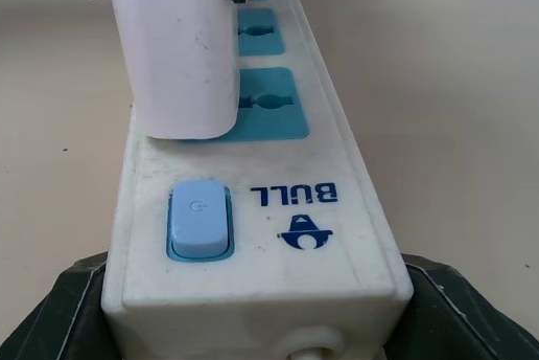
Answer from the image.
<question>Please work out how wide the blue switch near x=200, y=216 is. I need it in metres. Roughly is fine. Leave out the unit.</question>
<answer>0.01</answer>
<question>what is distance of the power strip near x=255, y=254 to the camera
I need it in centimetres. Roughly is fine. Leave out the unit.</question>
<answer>8</answer>
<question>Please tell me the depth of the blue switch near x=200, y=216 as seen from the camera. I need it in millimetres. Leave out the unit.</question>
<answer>80</answer>
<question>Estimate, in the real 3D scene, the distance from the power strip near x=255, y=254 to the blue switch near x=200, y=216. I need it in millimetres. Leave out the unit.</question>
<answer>13</answer>
